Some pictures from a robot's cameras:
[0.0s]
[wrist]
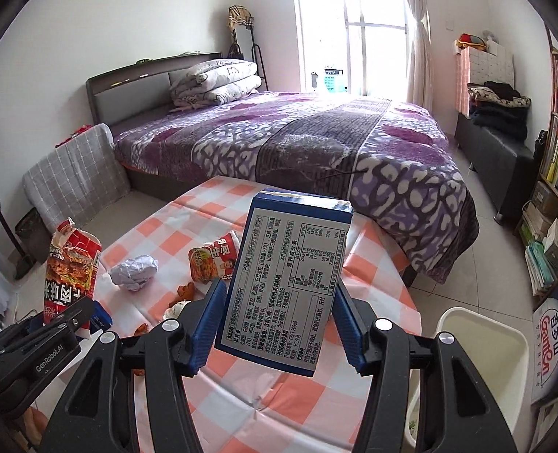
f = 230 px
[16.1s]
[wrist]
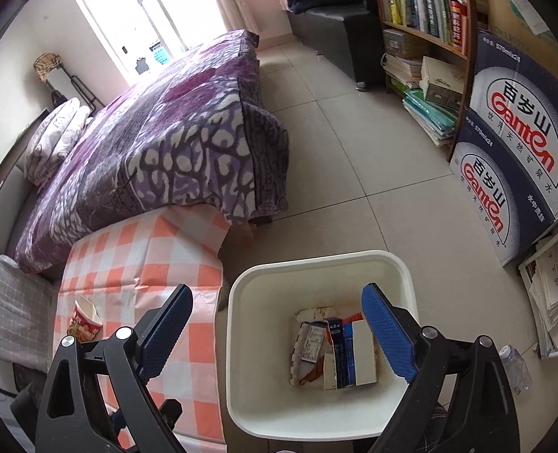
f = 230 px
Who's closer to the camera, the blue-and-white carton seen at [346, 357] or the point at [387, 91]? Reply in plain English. It's the blue-and-white carton seen at [346, 357].
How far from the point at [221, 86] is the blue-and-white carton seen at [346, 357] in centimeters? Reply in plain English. Around 63.6 cm.
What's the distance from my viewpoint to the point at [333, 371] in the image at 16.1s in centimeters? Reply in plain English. 37.6 cm, roughly.
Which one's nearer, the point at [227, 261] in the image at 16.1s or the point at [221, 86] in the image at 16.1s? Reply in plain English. Pretty sure it's the point at [221, 86] in the image at 16.1s.
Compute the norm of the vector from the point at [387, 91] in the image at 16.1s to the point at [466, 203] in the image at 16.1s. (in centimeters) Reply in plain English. It's about 63.6 cm.
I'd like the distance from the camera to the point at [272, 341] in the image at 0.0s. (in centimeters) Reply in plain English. Around 10.0 cm.
